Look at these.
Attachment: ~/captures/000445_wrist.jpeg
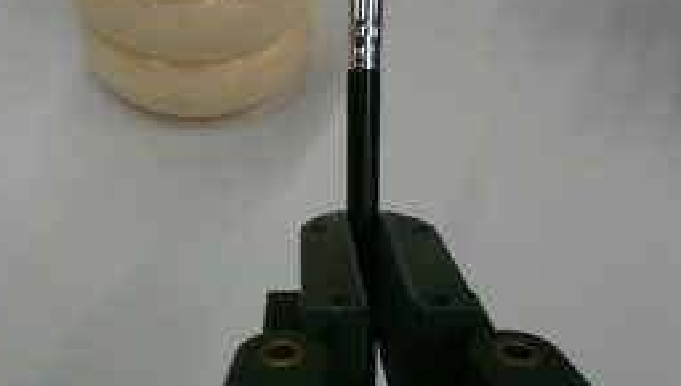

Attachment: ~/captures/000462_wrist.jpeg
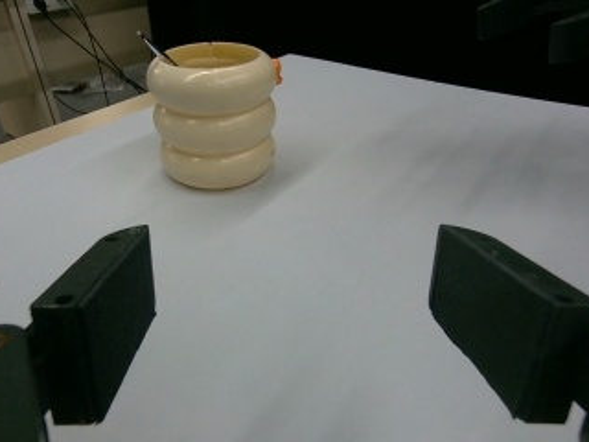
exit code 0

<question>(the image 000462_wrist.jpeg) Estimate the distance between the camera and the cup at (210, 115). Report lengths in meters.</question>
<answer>I'd say 0.292 m.</answer>
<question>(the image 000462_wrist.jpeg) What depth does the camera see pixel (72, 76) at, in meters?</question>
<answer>Roughly 1.379 m from the viewpoint.</answer>
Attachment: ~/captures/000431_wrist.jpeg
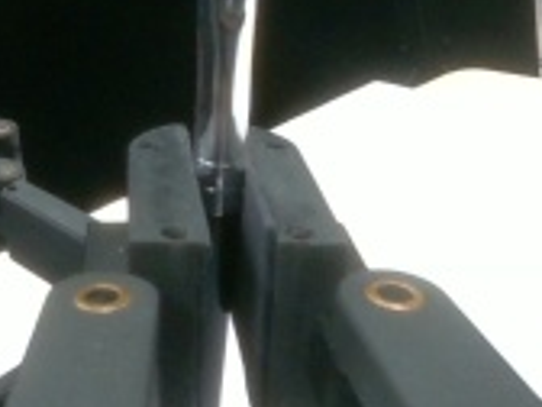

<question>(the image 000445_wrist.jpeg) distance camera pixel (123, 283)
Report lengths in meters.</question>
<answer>I'd say 0.207 m.</answer>
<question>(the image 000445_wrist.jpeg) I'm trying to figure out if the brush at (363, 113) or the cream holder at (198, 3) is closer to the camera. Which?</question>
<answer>That would be the brush.</answer>
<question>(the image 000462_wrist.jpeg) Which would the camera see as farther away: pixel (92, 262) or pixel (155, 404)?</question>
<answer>Pixel (155, 404) is further.</answer>
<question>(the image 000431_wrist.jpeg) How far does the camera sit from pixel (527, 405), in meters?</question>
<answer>It's about 0.062 m away.</answer>
